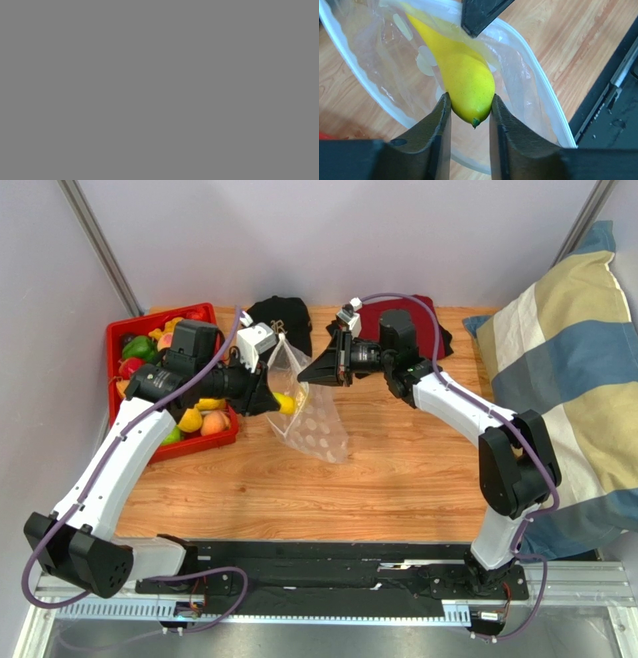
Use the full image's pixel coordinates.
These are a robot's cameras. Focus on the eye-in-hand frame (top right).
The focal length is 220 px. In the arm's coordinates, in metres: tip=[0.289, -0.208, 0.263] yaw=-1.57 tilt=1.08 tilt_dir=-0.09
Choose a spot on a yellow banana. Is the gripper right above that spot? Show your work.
Yellow banana: at (458, 68)
Going straight down, the gripper lands at: (472, 101)
Error right in the image ≈ -0.012 m
Error up in the image ≈ 0.020 m
Image right, in the arm's axes = (cos(yaw), sin(yaw)) = (cos(-1.57), sin(-1.57)) = (0.001, -1.000)
Image up, in the arm's axes = (-sin(yaw), cos(yaw)) = (1.000, 0.001)
Move = error right * image right + error up * image up = -0.012 * (0.001, -1.000) + 0.020 * (1.000, 0.001) = (0.020, 0.012) m
Goal = tip + move = (0.289, -0.208) + (0.020, 0.012) = (0.309, -0.196) m
Length of the move = sqrt(0.020^2 + 0.012^2) = 0.023 m
Lined up (within 0.02 m)? 0.023 >= 0.02, so no
